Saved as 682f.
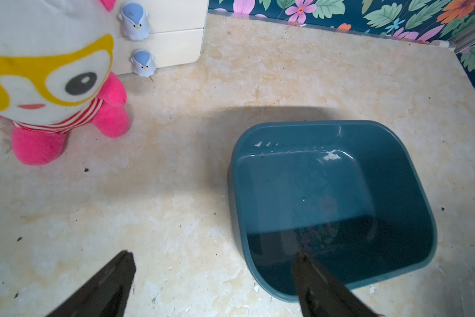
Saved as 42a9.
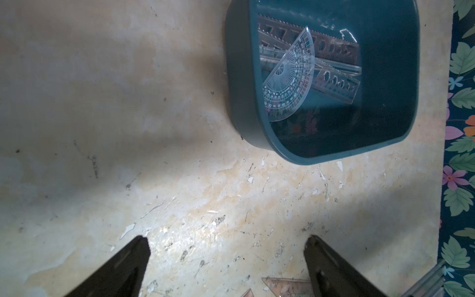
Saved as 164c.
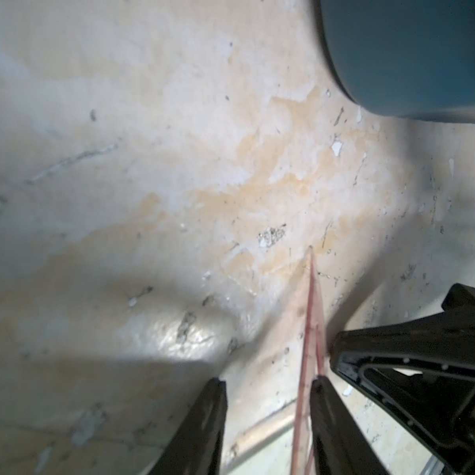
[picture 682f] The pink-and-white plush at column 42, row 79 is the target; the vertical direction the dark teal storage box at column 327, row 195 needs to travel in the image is up.
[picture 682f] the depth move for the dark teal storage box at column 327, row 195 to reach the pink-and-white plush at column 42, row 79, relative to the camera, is closer
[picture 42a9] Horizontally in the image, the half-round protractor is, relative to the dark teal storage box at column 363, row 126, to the left.
